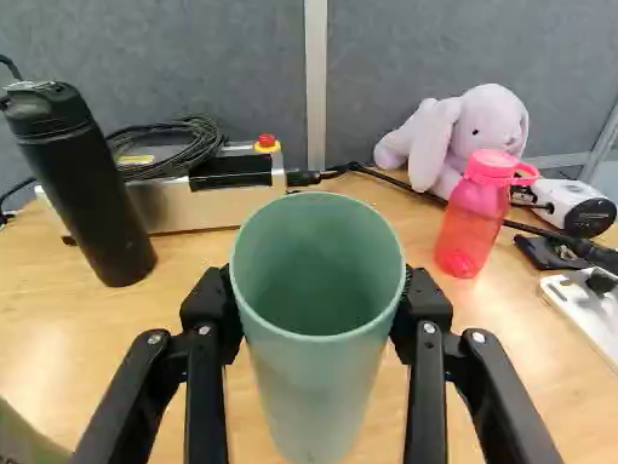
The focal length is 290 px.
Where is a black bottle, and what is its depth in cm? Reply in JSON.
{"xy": [61, 141], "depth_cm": 28.6}
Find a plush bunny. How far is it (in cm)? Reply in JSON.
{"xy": [438, 138], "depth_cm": 47.0}
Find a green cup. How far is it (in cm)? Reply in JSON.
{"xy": [316, 263], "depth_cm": 17.0}
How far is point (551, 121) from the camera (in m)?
0.771
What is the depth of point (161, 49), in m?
0.518
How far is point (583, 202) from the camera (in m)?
0.444
